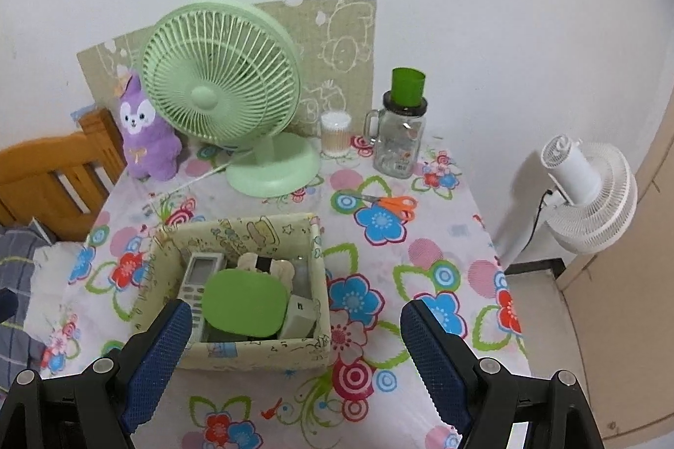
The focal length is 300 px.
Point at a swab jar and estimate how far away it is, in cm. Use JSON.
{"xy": [335, 134], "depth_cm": 51.8}
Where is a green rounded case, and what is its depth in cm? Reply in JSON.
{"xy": [245, 298], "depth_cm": 31.9}
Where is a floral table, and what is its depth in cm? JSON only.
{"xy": [396, 425], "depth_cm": 26.2}
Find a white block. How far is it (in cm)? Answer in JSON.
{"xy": [300, 315], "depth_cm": 29.4}
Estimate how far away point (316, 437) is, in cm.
26.4
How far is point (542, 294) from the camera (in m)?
1.010
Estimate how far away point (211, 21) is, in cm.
25.9
